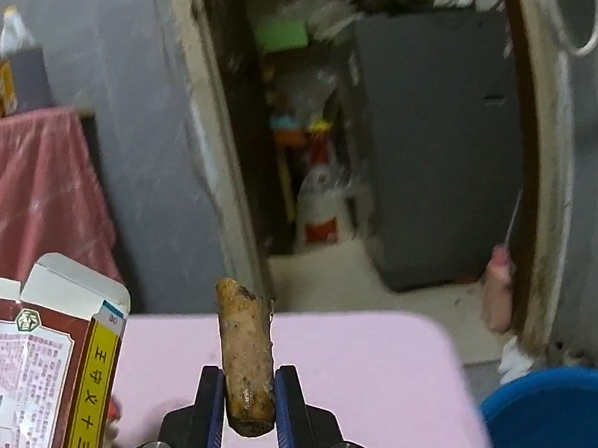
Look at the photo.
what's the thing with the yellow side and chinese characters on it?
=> it's an opened cardboard box, likely some kind of product packaging.
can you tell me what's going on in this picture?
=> a gripper holds a brown root-like piece over a pale pink surface, with an open carton on the left, a blue rounded thing on the right and a cluttered doorway behind.
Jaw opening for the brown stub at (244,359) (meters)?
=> Maybe 0.017m.
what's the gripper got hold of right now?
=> a brown, stubby root-like piece
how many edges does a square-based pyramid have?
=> a square-based pyramid has eight edges.
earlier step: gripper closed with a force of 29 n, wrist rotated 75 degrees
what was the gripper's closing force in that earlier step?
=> 29 n
